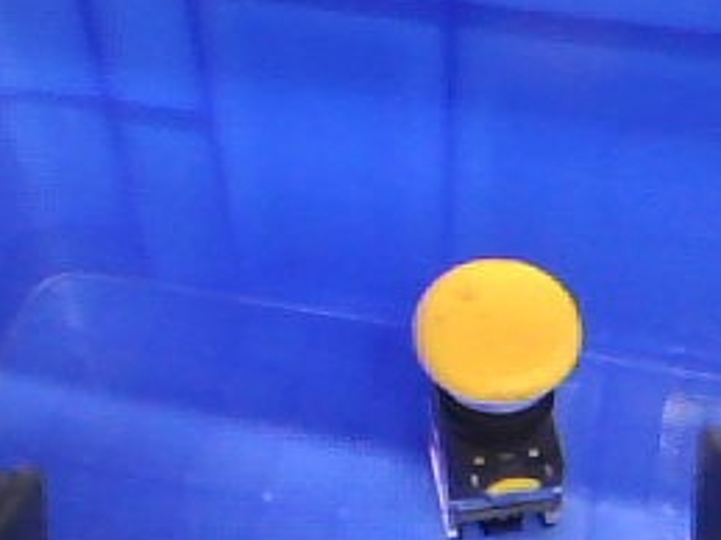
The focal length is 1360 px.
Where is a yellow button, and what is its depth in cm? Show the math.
Pixel: (496, 324)
Edge pixels: (416, 331), (580, 331)
Size in pixels = 580 − 416 = 164 px
Physical size ≈ 3.6 cm
Depth = focal length × physical size / size in pixels = 1360 × 3.6 / 164 = 29.9 cm
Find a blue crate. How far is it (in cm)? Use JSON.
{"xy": [62, 140], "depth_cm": 36.4}
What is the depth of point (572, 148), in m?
0.323
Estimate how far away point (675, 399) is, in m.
0.370
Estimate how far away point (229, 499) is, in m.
0.357
